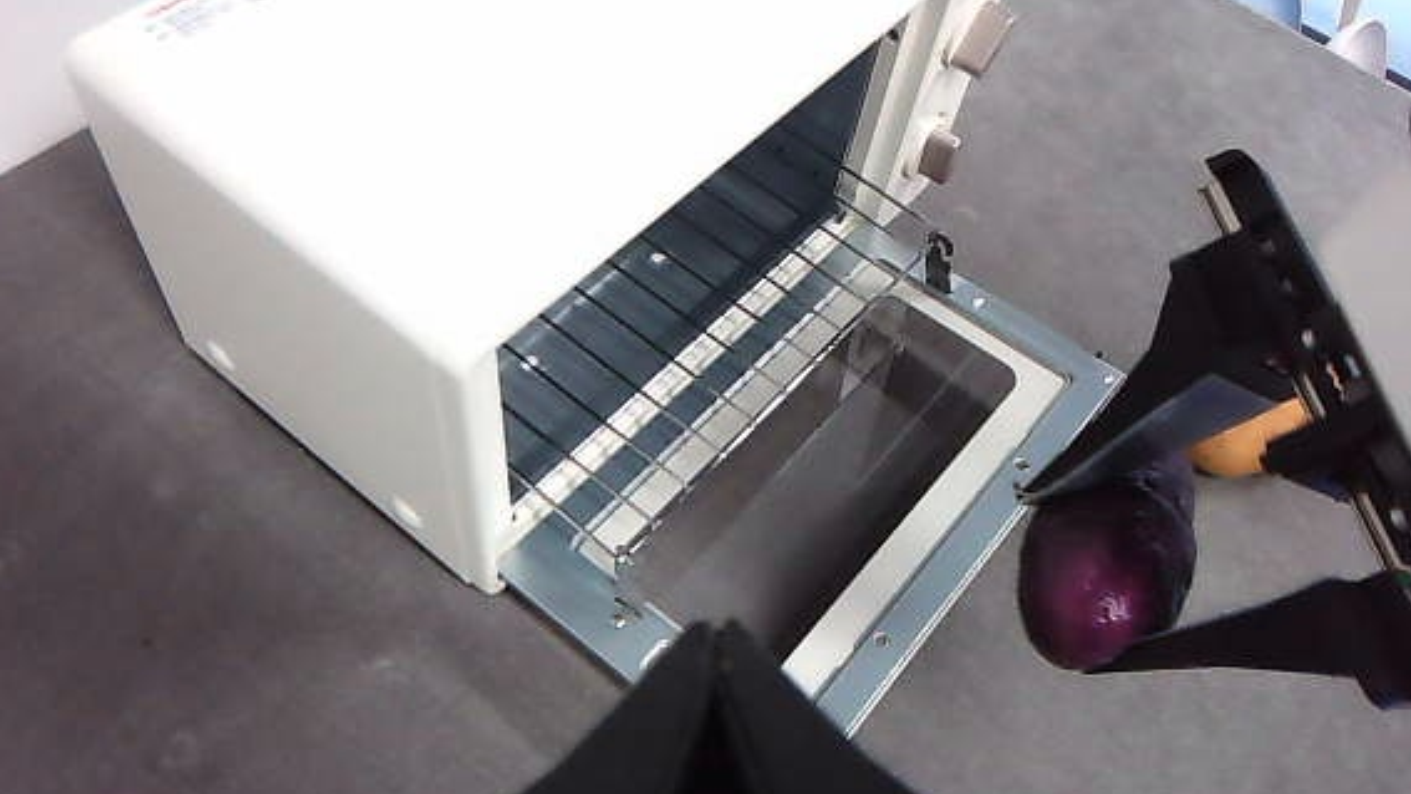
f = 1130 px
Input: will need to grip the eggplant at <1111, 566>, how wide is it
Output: around 2.0 in
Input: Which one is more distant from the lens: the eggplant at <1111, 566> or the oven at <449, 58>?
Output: the oven
